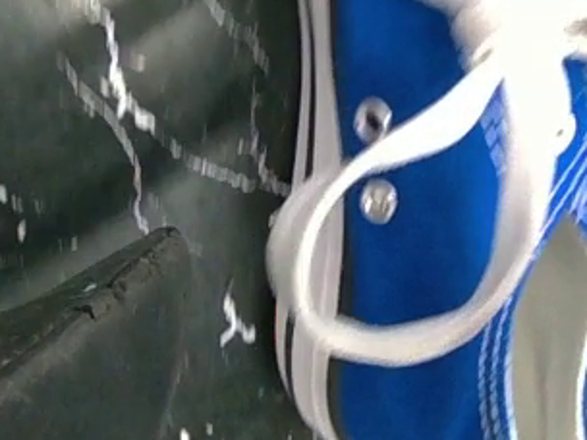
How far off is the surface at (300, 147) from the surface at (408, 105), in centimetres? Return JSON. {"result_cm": 4.7}
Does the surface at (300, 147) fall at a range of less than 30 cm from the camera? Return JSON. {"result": true}
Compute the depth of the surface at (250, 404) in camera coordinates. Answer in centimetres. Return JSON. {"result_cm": 22.9}
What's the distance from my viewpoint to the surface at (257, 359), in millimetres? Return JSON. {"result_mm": 225}
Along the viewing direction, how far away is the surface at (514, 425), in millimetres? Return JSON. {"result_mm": 180}
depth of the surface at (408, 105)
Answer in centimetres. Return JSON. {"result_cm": 16.4}
